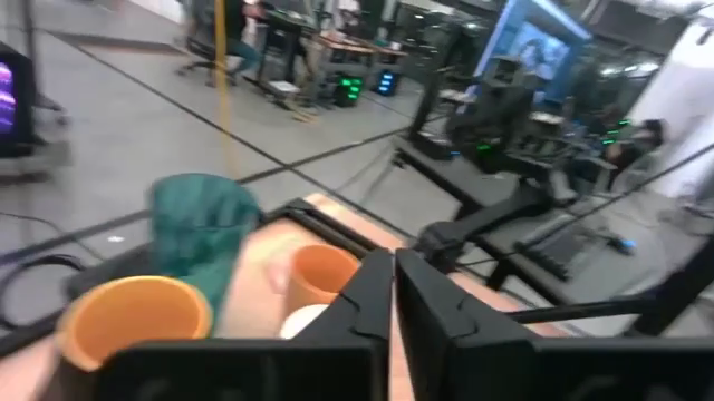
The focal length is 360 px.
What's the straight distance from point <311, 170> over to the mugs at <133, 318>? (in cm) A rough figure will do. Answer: about 297 centimetres
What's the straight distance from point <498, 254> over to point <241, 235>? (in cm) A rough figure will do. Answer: about 80 centimetres
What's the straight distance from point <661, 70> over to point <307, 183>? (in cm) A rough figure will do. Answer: about 412 centimetres
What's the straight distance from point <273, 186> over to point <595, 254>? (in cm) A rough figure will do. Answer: about 223 centimetres
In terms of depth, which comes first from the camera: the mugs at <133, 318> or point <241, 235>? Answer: the mugs at <133, 318>
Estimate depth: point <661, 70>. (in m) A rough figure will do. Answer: about 3.98 metres
